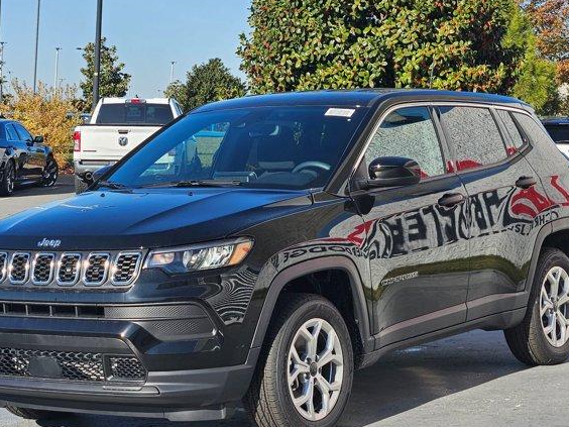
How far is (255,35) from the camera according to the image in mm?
17777

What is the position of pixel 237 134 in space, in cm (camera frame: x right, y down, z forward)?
(-26, -43, 712)

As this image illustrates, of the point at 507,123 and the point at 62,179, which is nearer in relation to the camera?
the point at 507,123

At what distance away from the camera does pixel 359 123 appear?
22.4 ft

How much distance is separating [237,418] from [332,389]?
0.76 m

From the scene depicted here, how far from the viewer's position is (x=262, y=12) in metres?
17.9

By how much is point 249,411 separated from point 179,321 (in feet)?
2.12

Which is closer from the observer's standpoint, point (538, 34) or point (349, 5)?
point (349, 5)

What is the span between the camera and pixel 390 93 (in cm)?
722

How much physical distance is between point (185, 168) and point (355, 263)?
123 cm

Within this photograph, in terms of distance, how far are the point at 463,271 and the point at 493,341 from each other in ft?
7.65

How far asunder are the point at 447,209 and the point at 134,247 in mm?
2154

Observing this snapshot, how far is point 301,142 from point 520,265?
5.73 feet

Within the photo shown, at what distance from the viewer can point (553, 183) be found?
27.1 feet

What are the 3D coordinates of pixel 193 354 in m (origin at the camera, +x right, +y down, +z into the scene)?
(-0.39, 0.60, 5.54)

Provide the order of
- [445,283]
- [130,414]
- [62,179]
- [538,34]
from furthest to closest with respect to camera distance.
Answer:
[538,34] → [62,179] → [445,283] → [130,414]

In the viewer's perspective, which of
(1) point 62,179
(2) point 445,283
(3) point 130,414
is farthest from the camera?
(1) point 62,179

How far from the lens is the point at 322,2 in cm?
1719

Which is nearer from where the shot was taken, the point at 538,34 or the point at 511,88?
the point at 511,88

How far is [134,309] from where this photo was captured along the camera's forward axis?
549 cm

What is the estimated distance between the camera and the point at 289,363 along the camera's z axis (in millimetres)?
5908

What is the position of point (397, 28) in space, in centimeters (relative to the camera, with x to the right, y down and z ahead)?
(149, -242, 1711)

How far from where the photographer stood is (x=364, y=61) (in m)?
17.0
